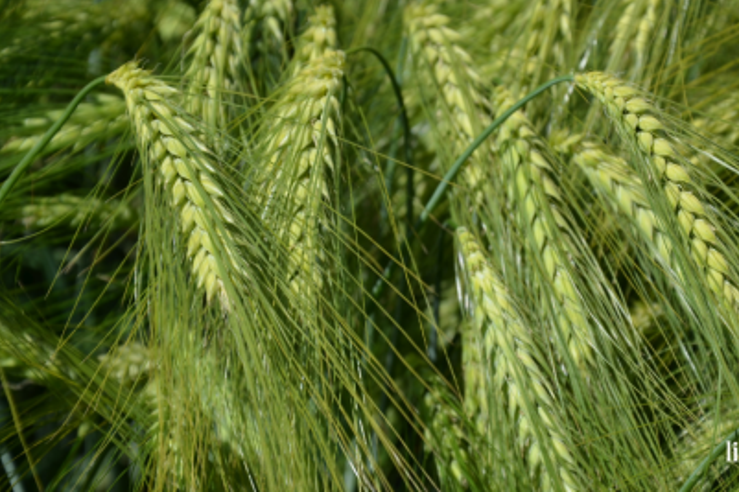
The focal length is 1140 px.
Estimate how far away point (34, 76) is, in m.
0.410
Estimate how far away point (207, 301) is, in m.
0.291
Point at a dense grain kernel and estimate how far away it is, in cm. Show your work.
Pixel: (542, 222)
Edge pixels: (502, 89), (586, 362)
Apparent size = sqrt((586 - 502)^2 + (362 - 89)^2) = 286 px
Actual size ≈ 8.5 cm
Distance = focal length * actual size / apparent size = 1140 * 8.5 / 286 = 33.9 cm
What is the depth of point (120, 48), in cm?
43.6
